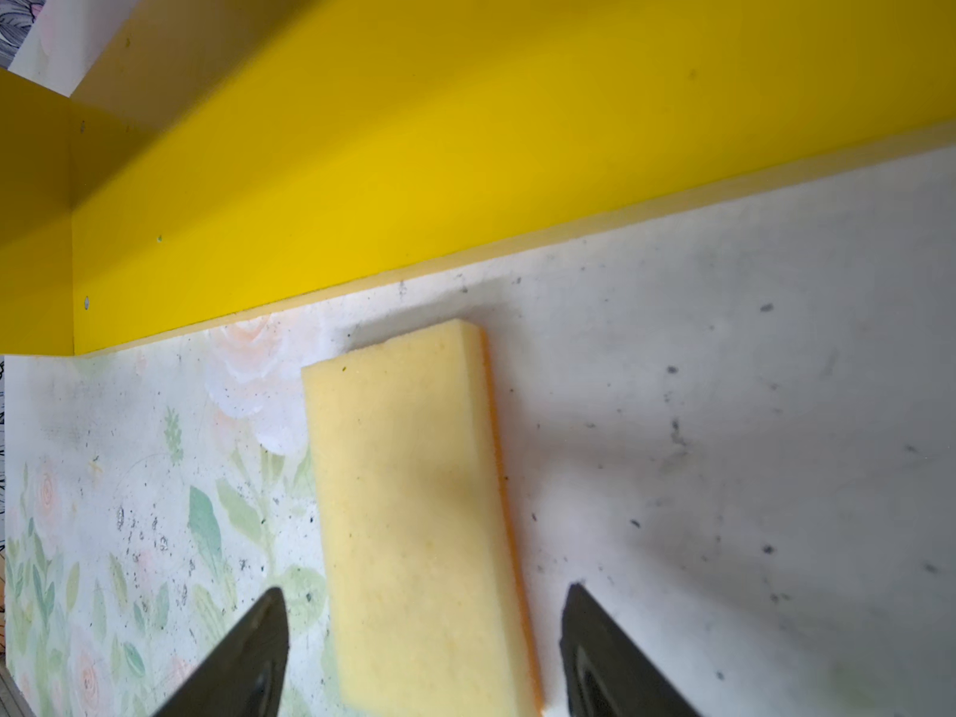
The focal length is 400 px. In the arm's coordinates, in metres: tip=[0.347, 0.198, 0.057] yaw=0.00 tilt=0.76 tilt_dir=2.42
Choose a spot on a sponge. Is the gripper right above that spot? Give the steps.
Sponge: at (429, 606)
Where the gripper would land: (467, 572)
Error right in the picture ≈ -0.013 m
Error up in the picture ≈ -0.012 m
Picture right, in the arm's axes = (cos(yaw), sin(yaw)) = (cos(0.00), sin(0.00)) = (1.000, 0.000)
Picture up, in the arm's axes = (-sin(yaw), cos(yaw)) = (0.000, 1.000)
Move = error right × picture right + error up × picture up = -0.013 × (1.000, 0.000) + (-0.012) × (0.000, 1.000) = (-0.013, -0.012) m
Goal = tip + move = (0.347, 0.198) + (-0.013, -0.012) = (0.334, 0.186) m
Length of the move = √((-0.013)² + (-0.012)²) = 0.018 m
Lined up (within 0.02 m)? 0.018 < 0.02, so yes
